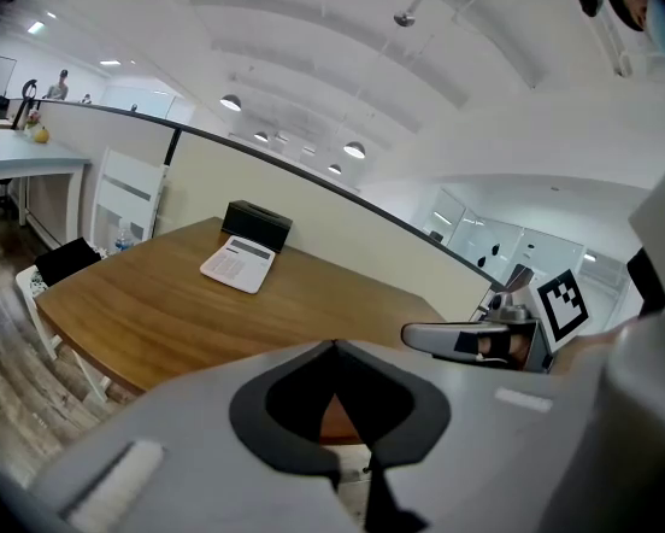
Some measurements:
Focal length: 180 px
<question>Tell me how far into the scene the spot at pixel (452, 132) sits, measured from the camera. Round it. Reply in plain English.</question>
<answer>Depth: 250 centimetres.</answer>
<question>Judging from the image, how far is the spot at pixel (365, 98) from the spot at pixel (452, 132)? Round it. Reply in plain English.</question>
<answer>Straight line: 187 centimetres.</answer>
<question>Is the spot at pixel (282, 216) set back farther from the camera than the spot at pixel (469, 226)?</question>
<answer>No</answer>
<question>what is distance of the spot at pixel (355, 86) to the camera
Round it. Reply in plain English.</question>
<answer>I'd estimate 258 centimetres.</answer>
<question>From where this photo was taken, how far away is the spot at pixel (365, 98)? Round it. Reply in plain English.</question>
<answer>Somewhere near 283 centimetres.</answer>
